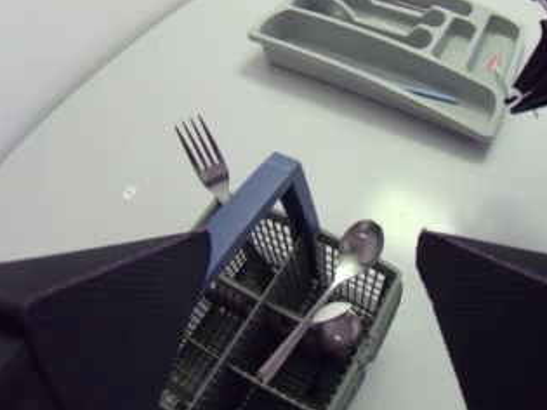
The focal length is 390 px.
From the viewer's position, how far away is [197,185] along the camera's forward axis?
0.461 meters

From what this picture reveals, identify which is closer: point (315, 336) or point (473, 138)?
point (315, 336)

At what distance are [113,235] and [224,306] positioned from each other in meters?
0.183

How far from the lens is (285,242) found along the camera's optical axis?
1.062 feet

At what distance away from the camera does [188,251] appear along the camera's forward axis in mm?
101

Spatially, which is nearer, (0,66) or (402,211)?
(402,211)

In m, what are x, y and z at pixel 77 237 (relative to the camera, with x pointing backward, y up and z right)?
(-0.445, -0.047, -0.242)

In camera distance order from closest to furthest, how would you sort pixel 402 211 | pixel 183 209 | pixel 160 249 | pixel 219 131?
pixel 160 249 → pixel 402 211 → pixel 183 209 → pixel 219 131

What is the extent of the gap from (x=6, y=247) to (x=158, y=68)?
1.208ft

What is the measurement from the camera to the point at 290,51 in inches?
19.27

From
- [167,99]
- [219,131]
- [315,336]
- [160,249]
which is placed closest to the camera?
[160,249]

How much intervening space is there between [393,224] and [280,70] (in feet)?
0.950

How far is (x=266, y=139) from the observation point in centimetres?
48.3

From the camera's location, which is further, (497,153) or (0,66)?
(0,66)

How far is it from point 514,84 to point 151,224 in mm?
403

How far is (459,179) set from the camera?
1.352 feet

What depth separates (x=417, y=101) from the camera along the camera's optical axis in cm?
42.5

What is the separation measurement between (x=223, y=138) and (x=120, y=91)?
0.725 ft

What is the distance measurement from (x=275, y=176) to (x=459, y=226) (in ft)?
0.901

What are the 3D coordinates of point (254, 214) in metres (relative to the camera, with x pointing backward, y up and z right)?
(-0.179, -0.004, -0.009)

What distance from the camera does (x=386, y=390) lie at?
315 millimetres

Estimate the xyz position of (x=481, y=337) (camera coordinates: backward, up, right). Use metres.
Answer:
(-0.077, -0.032, 0.045)

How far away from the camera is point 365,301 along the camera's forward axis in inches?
12.72
